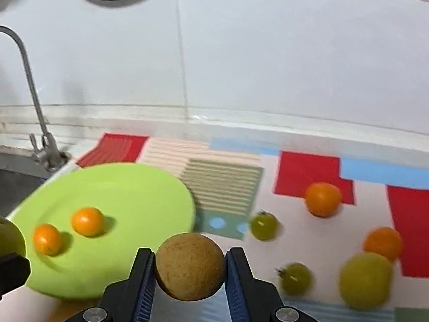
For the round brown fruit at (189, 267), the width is 26 mm.
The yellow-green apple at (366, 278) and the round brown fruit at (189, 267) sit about 176 mm from each other.
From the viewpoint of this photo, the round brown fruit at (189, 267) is 105 mm away.
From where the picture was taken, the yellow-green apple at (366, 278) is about 203 mm away.
